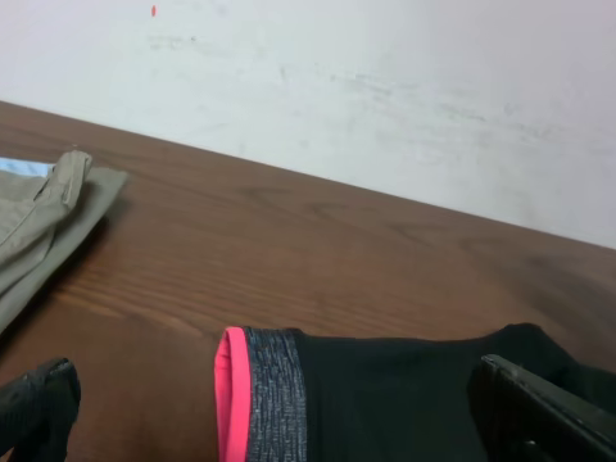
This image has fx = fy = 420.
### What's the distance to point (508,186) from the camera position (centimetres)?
Close to 62.8 centimetres.

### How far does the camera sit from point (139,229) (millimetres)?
405 millimetres or so.

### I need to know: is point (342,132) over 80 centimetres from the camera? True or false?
False.

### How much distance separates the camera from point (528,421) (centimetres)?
Close to 8.0 centimetres.

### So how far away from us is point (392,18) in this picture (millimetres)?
It's about 517 millimetres away.

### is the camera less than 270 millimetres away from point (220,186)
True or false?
False.

